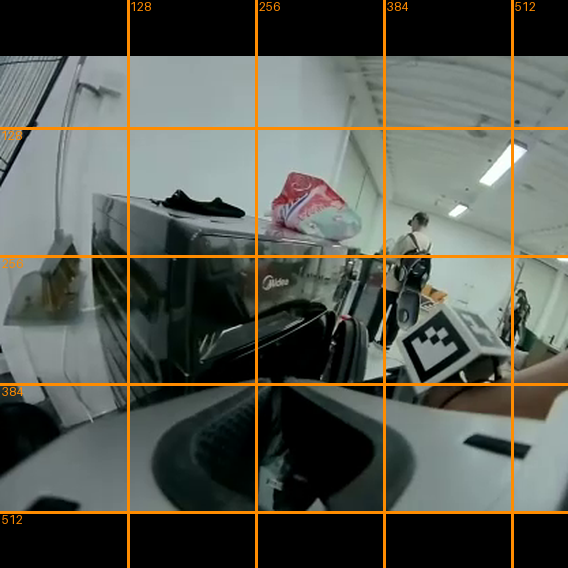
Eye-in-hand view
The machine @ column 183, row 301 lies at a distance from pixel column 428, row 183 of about 4.74 m.
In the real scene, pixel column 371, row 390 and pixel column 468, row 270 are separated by 5.44 m, point to point.
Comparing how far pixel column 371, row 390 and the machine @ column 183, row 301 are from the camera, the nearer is the machine @ column 183, row 301.
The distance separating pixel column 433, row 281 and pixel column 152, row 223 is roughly 5.41 m.
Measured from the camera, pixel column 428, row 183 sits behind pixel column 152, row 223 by 3.16 m.
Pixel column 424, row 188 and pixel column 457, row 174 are 1.16 m apart.
